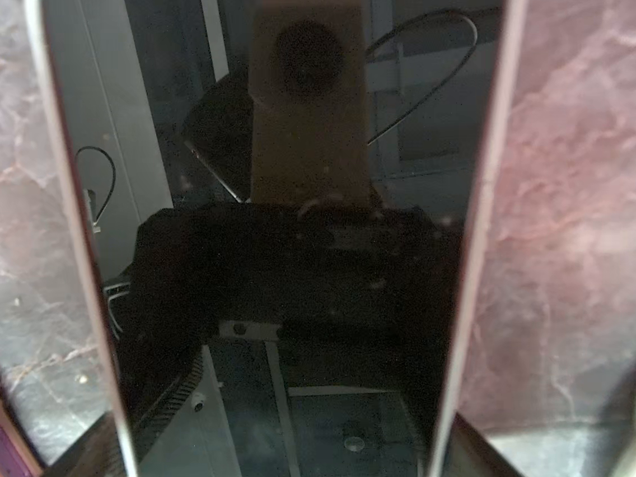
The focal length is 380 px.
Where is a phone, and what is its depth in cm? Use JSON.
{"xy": [232, 9], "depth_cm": 6.5}
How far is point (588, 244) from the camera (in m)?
0.077
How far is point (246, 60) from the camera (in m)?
0.068
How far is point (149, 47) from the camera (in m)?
0.069
